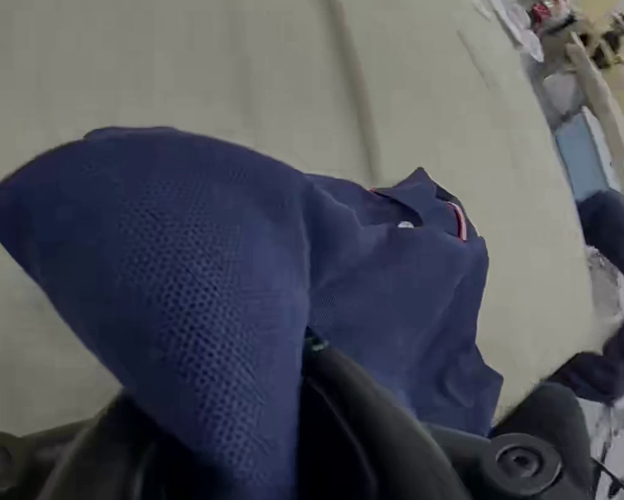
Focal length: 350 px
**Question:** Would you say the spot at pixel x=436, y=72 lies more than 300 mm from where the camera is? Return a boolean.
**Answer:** True

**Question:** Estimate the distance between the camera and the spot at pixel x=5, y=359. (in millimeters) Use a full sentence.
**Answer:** The spot at pixel x=5, y=359 lies at roughly 131 mm from the camera.

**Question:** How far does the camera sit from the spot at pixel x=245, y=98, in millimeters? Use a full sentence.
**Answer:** In camera coordinates, the spot at pixel x=245, y=98 has a depth of 230 mm.

